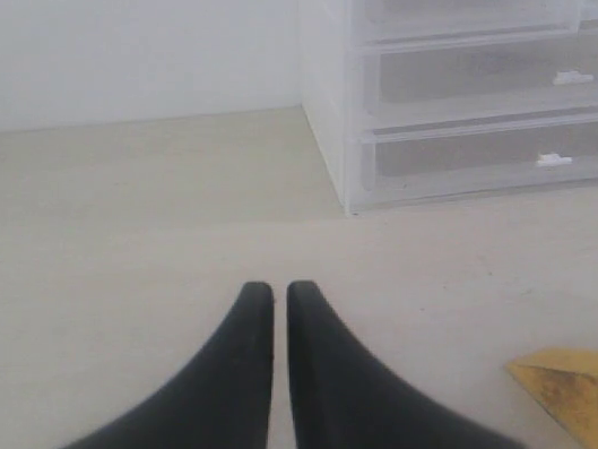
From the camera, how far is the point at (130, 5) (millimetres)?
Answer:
roughly 588 millimetres
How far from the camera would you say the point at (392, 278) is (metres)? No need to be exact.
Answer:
roughly 0.42 metres
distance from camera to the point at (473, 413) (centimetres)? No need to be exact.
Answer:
roughly 33 centimetres
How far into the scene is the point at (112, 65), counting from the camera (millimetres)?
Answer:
roughly 624 millimetres
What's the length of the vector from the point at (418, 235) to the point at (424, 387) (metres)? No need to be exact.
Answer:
roughly 0.15 metres
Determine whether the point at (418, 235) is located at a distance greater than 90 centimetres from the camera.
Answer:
no
